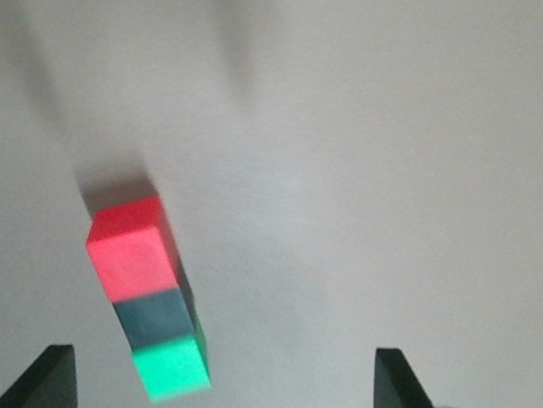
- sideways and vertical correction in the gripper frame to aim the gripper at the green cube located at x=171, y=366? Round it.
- It's 3 cm to the left and 3 cm down.
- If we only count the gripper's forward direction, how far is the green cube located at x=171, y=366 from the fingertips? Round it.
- About 8 cm along the axis.
